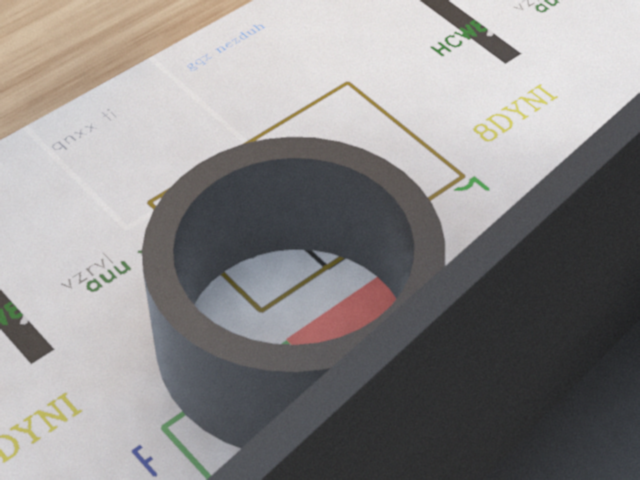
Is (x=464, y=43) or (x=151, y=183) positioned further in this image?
(x=464, y=43)

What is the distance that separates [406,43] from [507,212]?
22.9 cm

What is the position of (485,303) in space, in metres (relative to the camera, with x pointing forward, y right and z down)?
(0.371, 0.042, 0.016)

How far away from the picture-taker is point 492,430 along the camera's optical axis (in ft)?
1.429

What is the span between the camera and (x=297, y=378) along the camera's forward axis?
43.1 centimetres

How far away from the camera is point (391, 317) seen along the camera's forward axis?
1.152 ft

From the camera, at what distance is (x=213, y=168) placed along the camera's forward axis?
0.480m

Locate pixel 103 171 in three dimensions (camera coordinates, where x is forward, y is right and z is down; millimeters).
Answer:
(545, -81, -26)

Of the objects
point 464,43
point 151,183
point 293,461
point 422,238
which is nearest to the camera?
point 293,461

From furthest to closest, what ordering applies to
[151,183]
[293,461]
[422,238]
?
[151,183] > [422,238] > [293,461]

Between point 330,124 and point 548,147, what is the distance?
83 millimetres

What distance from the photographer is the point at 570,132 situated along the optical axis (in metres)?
0.557

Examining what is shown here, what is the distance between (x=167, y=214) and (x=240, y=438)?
0.247 ft

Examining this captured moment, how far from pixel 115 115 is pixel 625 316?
0.211 meters

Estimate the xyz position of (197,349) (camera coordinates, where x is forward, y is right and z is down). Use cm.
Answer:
(43.6, -3.7, 3.3)

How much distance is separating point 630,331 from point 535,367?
7.2 cm

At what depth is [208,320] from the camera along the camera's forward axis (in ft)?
1.445

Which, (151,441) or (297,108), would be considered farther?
(297,108)

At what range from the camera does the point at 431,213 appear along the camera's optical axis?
1.533 feet

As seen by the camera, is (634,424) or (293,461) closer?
(293,461)

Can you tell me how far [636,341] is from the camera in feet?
1.608

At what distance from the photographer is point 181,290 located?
448 millimetres
